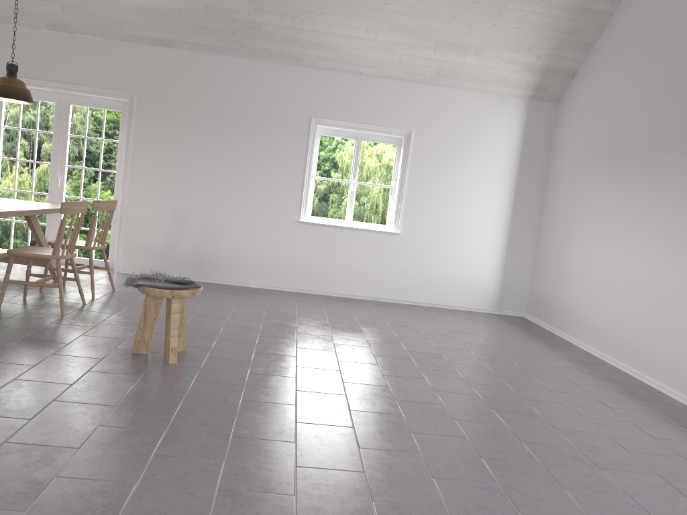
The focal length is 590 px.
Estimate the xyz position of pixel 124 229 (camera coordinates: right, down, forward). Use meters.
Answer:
(-2.56, -0.33, 6.94)

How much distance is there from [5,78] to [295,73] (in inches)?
117

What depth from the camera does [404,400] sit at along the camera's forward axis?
365 cm

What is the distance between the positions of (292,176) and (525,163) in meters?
2.83

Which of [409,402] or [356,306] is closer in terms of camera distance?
[409,402]

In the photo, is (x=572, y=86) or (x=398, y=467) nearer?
(x=398, y=467)

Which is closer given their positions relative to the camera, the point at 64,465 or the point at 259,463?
the point at 64,465

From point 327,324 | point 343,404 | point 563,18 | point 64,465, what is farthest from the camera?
point 563,18

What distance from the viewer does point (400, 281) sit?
7.27m

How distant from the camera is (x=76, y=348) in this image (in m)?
3.87

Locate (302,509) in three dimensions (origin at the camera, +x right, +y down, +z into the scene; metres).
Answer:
(-0.15, 0.95, 2.23)

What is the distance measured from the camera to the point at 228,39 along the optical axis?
6.62 m

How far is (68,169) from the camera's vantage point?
23.1 ft

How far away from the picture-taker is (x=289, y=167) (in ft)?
23.0

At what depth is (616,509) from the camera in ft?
8.38

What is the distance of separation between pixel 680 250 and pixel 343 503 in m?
3.62

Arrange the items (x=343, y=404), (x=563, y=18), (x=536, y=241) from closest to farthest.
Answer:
(x=343, y=404), (x=563, y=18), (x=536, y=241)

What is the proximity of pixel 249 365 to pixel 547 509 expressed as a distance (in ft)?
6.96

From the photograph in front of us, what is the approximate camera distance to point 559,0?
19.6 feet

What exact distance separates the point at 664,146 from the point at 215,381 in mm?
4080

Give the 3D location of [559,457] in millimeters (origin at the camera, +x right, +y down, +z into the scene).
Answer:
(1104, 1025, 3044)

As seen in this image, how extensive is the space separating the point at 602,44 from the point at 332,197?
339cm

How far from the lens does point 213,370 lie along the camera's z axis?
3769 millimetres
